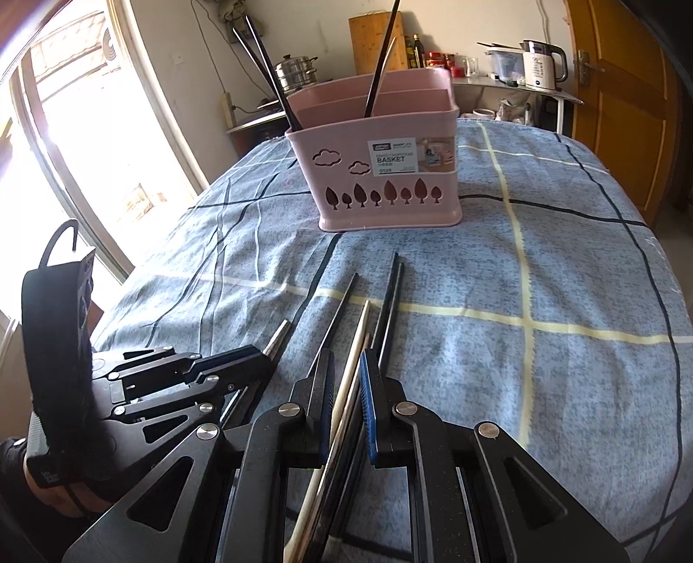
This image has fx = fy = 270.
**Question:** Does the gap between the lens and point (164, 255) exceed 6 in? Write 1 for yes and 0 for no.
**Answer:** 1

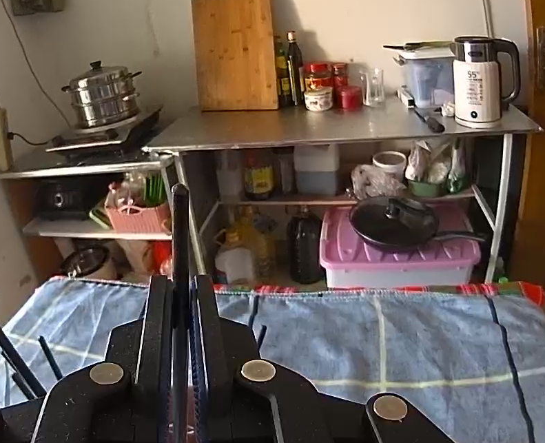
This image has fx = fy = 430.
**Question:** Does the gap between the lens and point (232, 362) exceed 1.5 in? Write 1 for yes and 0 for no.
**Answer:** 1

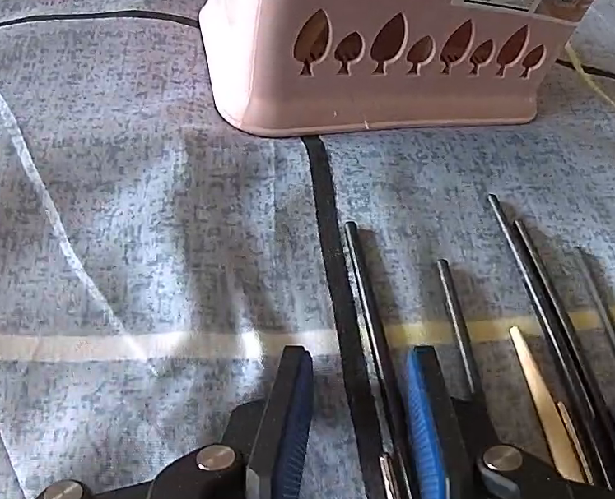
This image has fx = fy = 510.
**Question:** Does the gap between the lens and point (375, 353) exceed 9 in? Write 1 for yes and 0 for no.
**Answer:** 0

